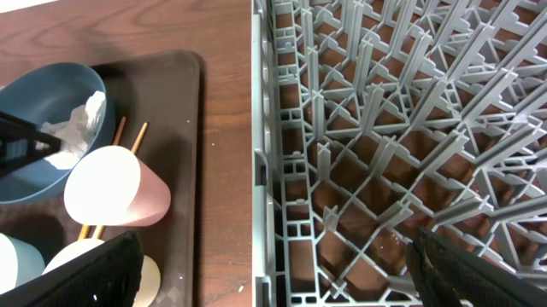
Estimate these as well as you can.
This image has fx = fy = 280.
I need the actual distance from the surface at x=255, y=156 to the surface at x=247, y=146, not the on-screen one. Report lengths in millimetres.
About 119mm
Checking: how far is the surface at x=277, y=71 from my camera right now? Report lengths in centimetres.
About 35.7cm
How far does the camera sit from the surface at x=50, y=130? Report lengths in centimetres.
About 37.3cm
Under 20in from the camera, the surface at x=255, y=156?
Yes
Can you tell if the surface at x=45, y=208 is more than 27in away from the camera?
No
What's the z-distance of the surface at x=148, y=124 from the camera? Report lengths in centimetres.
About 37.9cm
